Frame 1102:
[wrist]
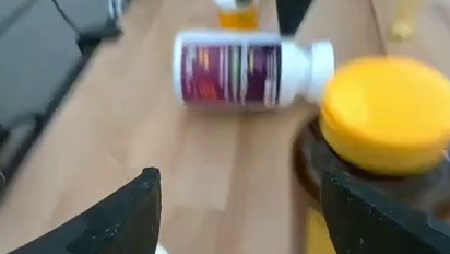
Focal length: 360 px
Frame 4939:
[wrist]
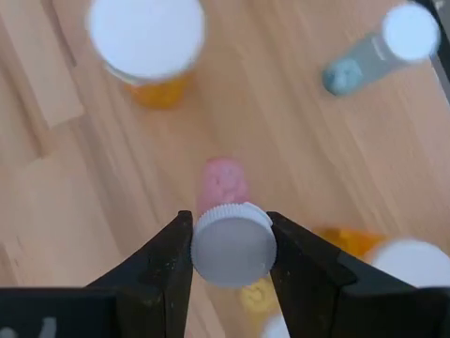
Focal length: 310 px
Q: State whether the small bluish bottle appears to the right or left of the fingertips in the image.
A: right
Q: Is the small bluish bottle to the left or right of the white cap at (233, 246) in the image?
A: right
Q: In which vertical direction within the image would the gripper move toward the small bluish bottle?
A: up
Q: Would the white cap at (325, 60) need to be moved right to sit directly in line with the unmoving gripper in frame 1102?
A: No
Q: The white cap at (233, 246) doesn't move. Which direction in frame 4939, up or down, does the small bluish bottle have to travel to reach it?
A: down
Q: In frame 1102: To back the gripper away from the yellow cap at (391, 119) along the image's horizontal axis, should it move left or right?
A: left
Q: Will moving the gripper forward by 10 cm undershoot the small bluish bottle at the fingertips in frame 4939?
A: No
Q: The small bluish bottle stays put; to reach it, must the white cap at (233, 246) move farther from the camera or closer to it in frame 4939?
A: farther
